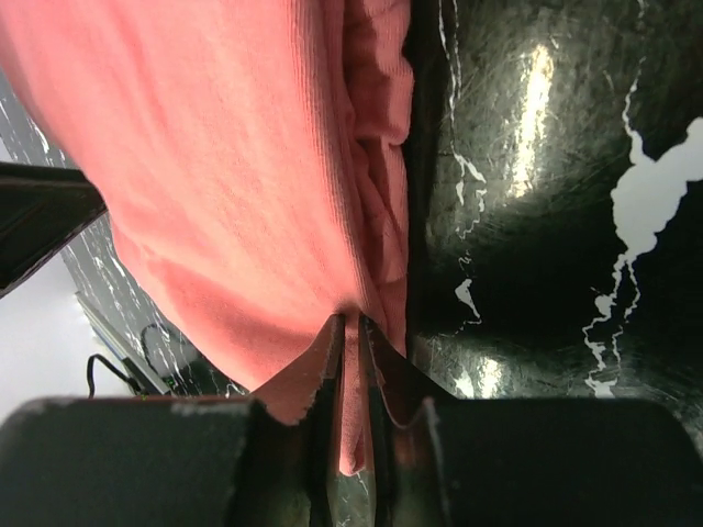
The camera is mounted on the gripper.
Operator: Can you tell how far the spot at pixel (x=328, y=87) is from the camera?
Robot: Its depth is about 9.2cm.
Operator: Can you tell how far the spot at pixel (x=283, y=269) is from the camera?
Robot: Its depth is about 13.8cm.
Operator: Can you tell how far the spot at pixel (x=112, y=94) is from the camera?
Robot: Its depth is about 15.5cm.
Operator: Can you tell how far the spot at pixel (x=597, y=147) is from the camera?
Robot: Its depth is about 7.9cm.
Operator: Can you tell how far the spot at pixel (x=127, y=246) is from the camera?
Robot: Its depth is about 22.7cm.
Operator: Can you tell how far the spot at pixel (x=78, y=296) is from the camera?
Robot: Its depth is about 74.8cm.
